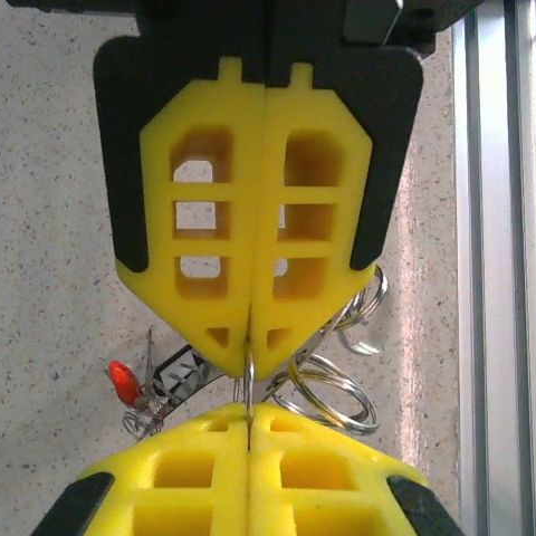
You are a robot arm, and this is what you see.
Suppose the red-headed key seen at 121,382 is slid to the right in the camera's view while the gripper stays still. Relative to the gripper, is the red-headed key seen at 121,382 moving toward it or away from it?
toward it
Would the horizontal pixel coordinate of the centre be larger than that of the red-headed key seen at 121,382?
yes
